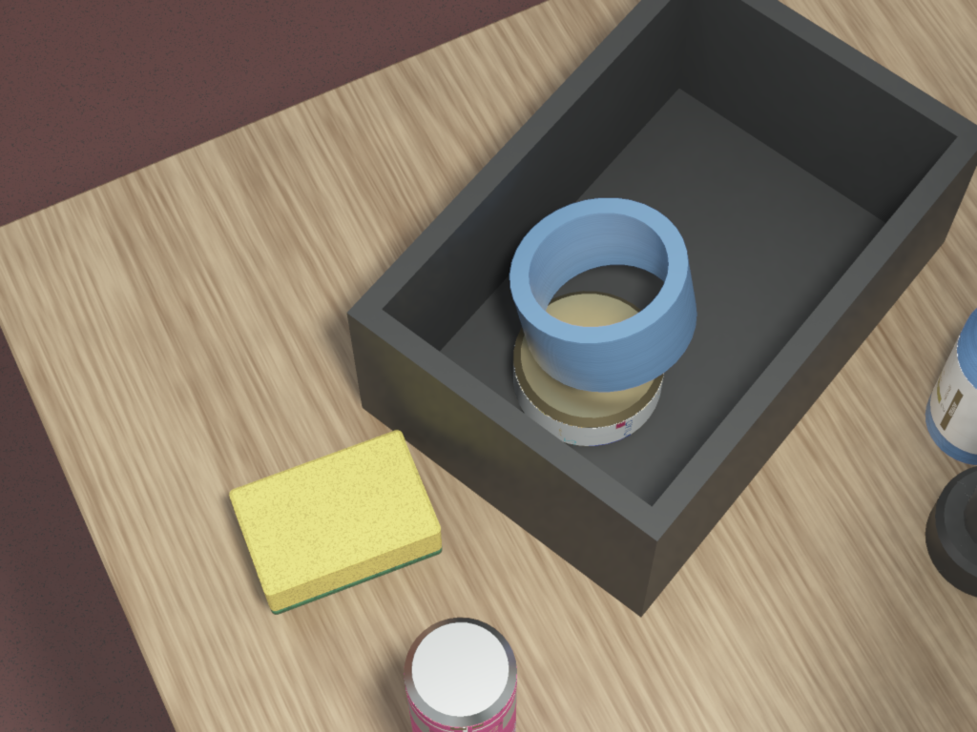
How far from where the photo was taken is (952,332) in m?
1.11

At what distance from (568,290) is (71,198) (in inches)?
12.06

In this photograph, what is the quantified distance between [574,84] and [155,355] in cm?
29.0

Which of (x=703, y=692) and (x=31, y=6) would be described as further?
(x=31, y=6)

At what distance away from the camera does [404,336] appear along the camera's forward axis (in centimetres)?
98.2

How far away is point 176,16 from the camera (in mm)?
2047

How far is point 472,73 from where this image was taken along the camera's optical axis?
3.919 feet

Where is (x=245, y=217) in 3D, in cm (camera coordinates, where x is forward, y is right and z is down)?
(115.1, -14.6, -8.9)

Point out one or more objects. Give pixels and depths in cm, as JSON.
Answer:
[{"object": "sponge", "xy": [337, 521], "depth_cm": 102.8}]

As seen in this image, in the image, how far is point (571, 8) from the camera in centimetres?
121.5

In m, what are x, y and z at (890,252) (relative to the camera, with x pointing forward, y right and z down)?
(1.002, 0.210, -0.060)

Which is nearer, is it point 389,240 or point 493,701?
point 493,701

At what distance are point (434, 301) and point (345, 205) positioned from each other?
5.28 inches

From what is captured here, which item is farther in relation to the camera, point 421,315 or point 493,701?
point 421,315

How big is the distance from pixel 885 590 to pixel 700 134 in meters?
0.30

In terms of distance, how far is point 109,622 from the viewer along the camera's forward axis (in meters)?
1.76

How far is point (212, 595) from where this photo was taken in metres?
1.05

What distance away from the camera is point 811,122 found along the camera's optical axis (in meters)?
1.12
